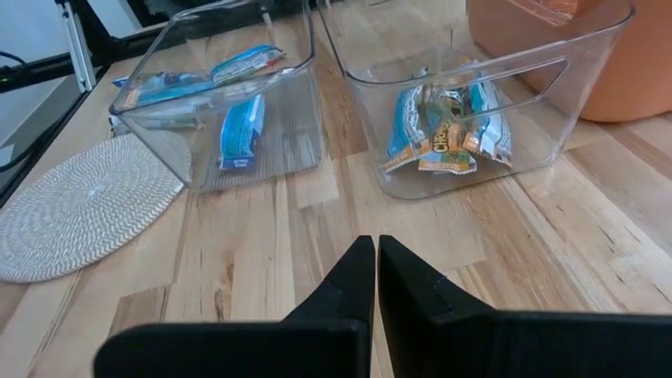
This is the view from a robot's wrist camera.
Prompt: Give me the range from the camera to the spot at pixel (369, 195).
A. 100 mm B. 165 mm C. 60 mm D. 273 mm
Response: D.

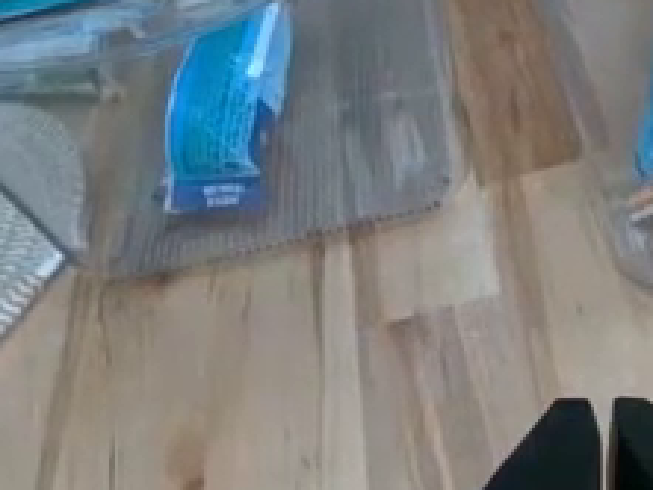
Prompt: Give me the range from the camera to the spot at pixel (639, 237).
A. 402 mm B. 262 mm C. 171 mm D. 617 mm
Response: B.

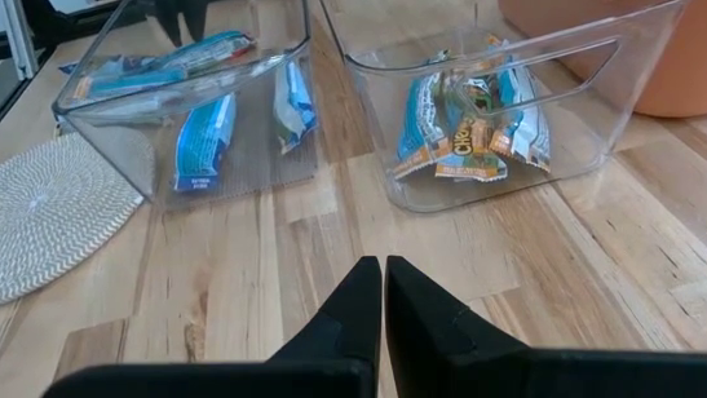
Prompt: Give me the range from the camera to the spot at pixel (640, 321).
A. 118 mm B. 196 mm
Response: B.

